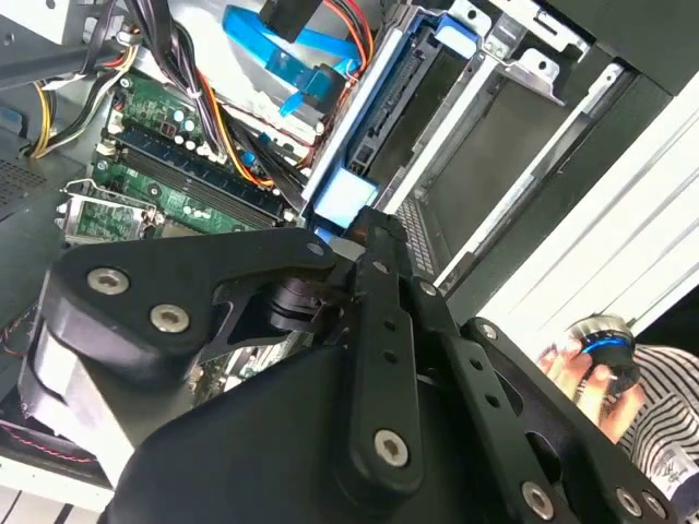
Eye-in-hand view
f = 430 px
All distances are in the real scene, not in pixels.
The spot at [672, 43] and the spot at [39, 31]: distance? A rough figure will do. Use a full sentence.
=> Going straight from the spot at [672, 43] to the spot at [39, 31] covers 237 millimetres.
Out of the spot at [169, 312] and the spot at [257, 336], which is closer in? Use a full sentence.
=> Weighing the spot at [169, 312] against the spot at [257, 336] for camera distance, the nearer is the spot at [169, 312].
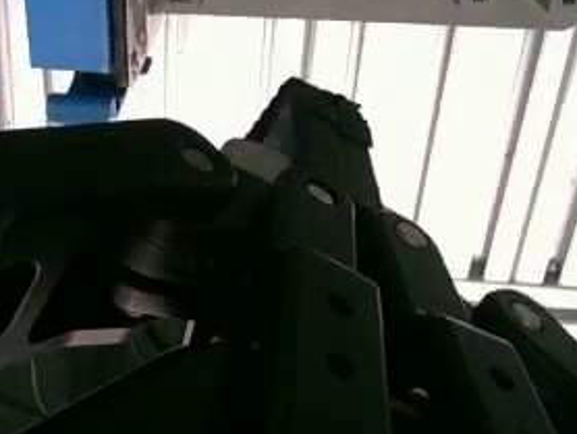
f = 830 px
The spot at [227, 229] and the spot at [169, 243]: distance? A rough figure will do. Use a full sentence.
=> Going straight from the spot at [227, 229] to the spot at [169, 243] covers 8 millimetres.
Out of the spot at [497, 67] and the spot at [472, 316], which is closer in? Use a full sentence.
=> Weighing the spot at [497, 67] against the spot at [472, 316] for camera distance, the nearer is the spot at [472, 316].
